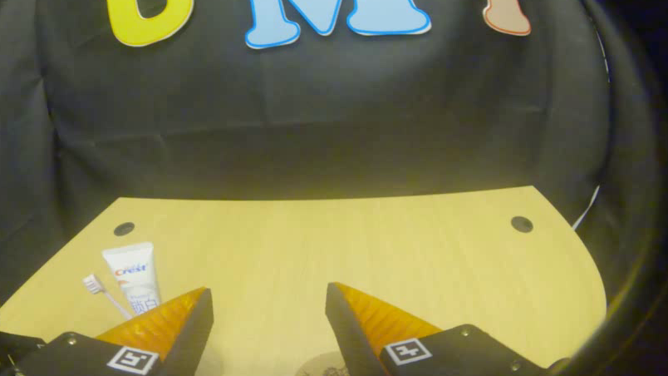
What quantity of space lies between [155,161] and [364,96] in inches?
22.06

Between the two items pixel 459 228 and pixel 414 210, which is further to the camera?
pixel 414 210

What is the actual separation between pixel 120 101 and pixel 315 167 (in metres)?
0.560

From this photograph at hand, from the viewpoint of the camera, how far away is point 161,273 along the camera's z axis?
0.359m

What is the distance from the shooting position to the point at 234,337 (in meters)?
0.267

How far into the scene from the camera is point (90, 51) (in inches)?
16.39

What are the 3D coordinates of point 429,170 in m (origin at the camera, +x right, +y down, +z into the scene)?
(0.207, -0.040, 0.549)

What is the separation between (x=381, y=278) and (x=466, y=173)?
0.334 metres

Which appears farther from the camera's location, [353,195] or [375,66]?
[353,195]

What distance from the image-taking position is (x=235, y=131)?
21.55 inches

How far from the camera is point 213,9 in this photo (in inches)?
16.14

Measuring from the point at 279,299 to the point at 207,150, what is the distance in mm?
430

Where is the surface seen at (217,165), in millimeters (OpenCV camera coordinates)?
(-278, -62, 591)

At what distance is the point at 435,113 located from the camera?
485 mm

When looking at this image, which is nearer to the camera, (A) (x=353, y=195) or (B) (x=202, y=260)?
(B) (x=202, y=260)

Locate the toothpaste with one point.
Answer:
(133, 276)

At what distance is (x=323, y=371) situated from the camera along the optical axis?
0.754ft

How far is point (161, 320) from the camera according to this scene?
90mm
